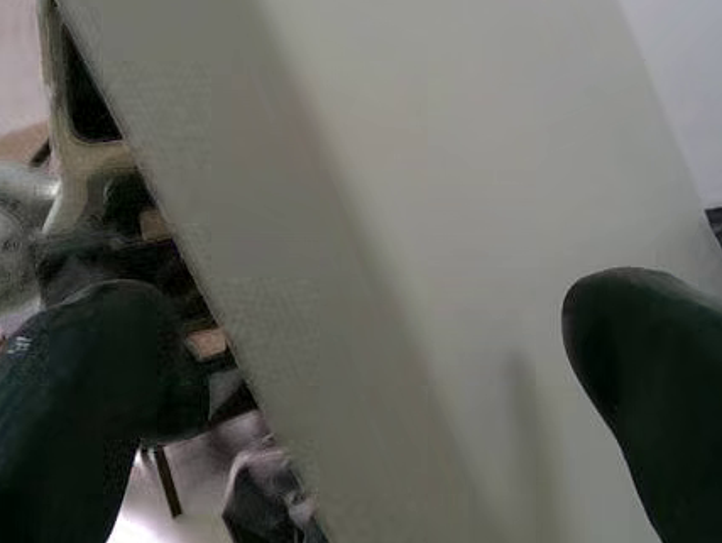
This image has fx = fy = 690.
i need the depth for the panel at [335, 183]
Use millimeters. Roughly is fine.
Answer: About 105 millimeters.
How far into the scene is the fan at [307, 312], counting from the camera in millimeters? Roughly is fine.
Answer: Can't see any fan.
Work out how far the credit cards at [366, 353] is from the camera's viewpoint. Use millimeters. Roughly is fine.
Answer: Credit cards not visible.
